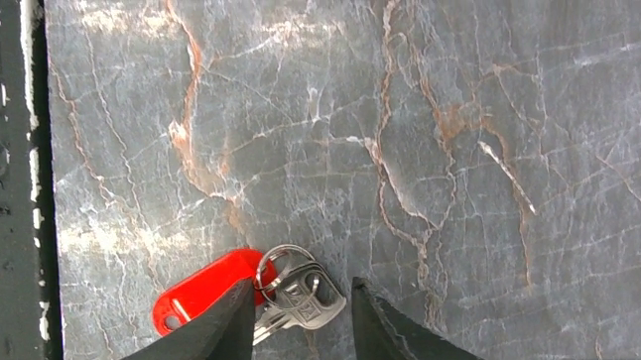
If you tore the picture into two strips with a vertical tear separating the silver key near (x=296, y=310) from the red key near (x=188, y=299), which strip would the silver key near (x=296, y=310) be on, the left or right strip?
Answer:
right
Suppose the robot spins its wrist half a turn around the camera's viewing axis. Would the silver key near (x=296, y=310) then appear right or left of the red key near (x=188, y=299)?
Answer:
left
